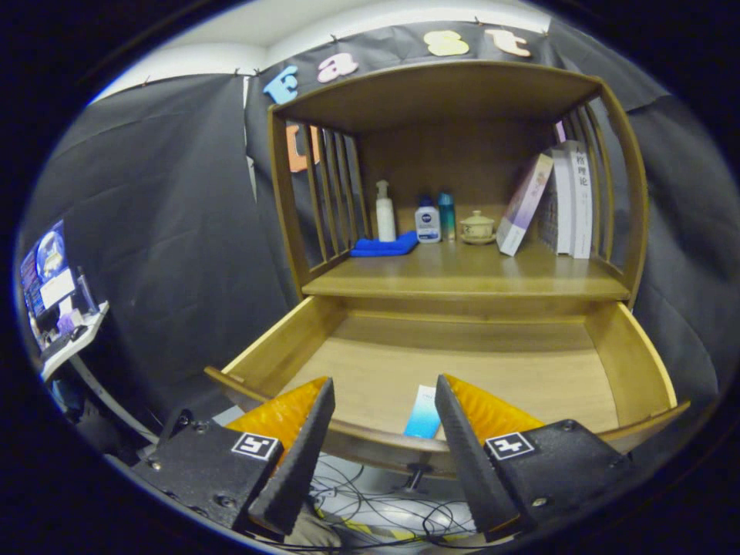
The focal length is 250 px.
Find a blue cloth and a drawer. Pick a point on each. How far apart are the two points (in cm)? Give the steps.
Blue cloth: at (398, 247), depth ~ 54.8 cm
Drawer: at (558, 353), depth ~ 30.5 cm
Offset across the image ~ 32.6 cm
Depth offset = 54.8 - 30.5 = 24.3 cm
Total distance = sqrt(offset across the image**2 + depth offset**2) = sqrt(32.6**2 + 24.3**2) = 40.7 cm
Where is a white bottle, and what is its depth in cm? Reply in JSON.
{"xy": [384, 203], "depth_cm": 60.9}
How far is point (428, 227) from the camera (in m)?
0.60
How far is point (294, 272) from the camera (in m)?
0.39
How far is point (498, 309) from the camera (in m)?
0.41
